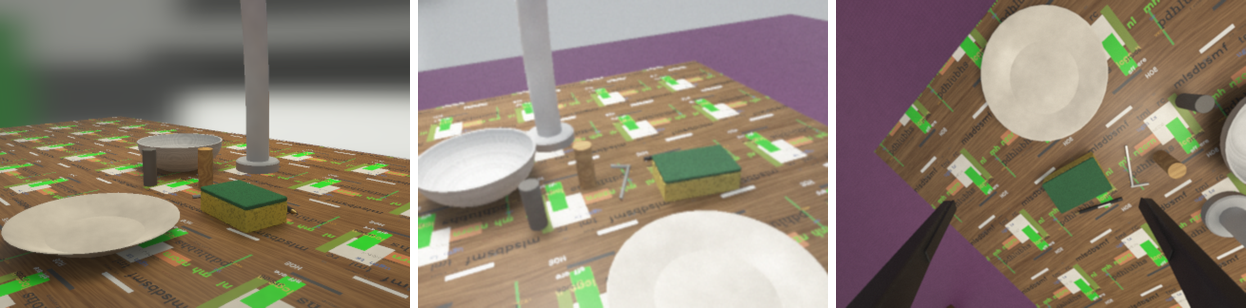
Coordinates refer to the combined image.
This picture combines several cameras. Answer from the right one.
how far ahead along the gripper direction is the cylinder at [1169, 164]
A) 388 mm B) 208 mm
B) 208 mm
find the forward offset of the sponge from the fingertips along the tool axis
A) 243 mm B) 135 mm C) 435 mm
A) 243 mm
Determine the left-right offset of the cylinder at [1169, 164] from the fingertips.
A) right: 198 mm B) left: 198 mm
A) right: 198 mm
Does reaching the sponge mean moving the hand left or right?
A) right B) left
A) right
